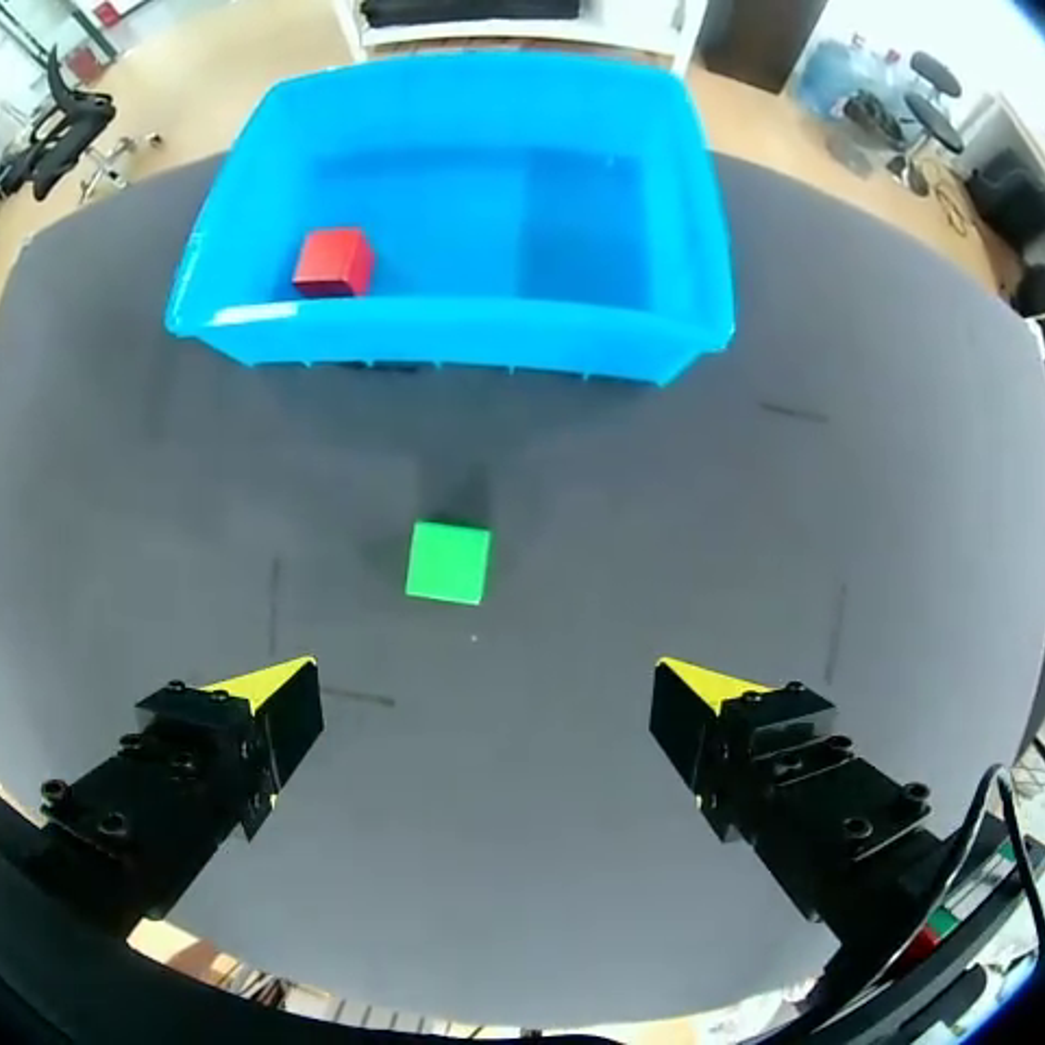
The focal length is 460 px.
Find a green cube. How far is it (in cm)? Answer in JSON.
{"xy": [449, 560], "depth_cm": 17.9}
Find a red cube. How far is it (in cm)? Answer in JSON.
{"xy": [334, 262], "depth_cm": 18.5}
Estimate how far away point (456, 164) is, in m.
0.213
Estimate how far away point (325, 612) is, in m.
0.209
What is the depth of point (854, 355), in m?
0.204
